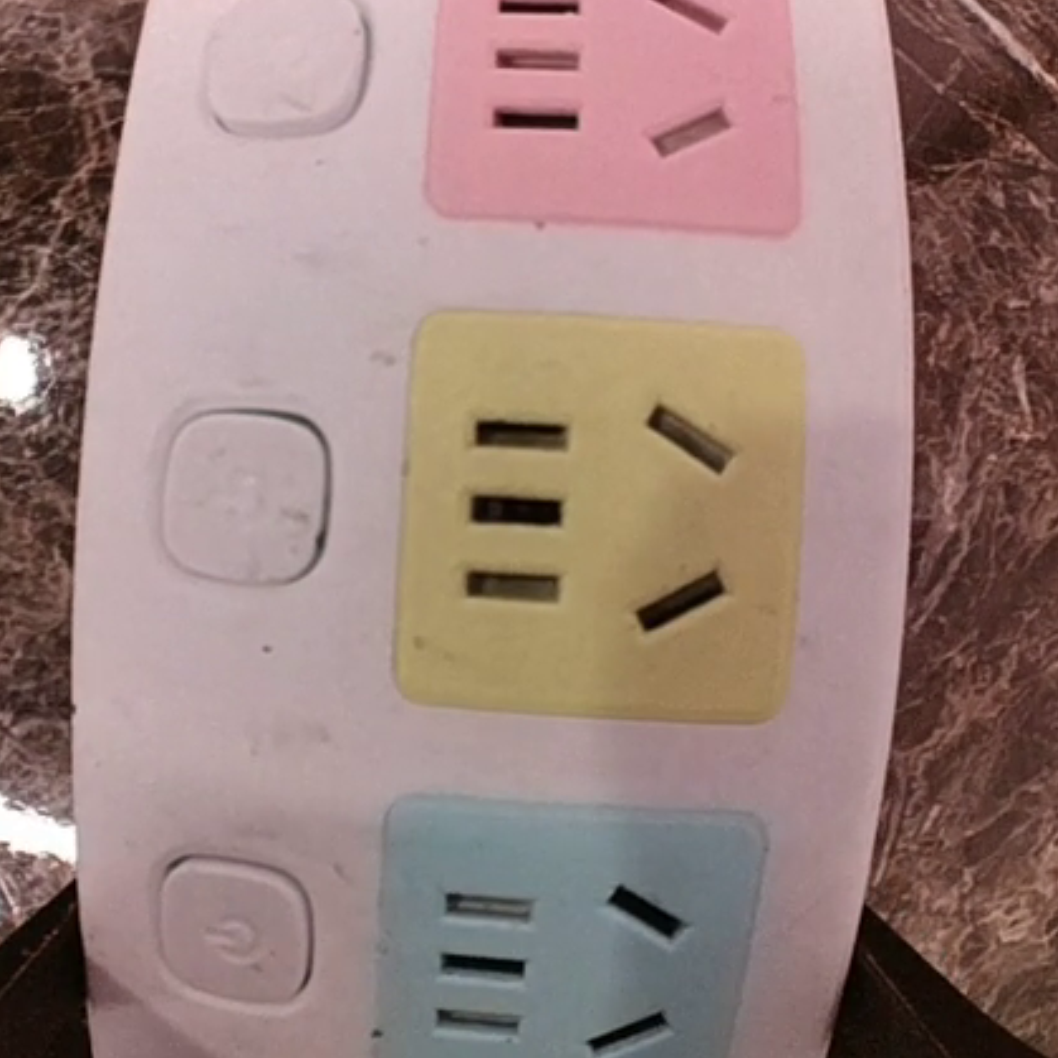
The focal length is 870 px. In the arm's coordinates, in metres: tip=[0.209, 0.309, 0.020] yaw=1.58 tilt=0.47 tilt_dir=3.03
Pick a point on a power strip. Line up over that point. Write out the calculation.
Power strip: pixel (498, 486)
Spot straight below the gripper: (452, 939)
Gap right in the image ≈ 0.003 m
Gap up in the image ≈ 0.053 m
Image right, in the arm's axes = (cos(yaw), sin(yaw)) = (cos(1.58), sin(1.58)) = (-0.009, 1.000)
Image up, in the arm's axes = (-sin(yaw), cos(yaw)) = (-1.000, -0.009)
Move = gap right · image right + gap up · image up = 0.003 · (-0.009, 1.000) + 0.053 · (-1.000, -0.009) = (-0.053, 0.003) m
Target = tip + move = (0.209, 0.309) + (-0.053, 0.003) = (0.156, 0.312) m
Distance to move = √((-0.053)² + 0.003²) = 0.053 m
Lined up before moving (within 0.02 m)? 0.053 ≥ 0.02, so no
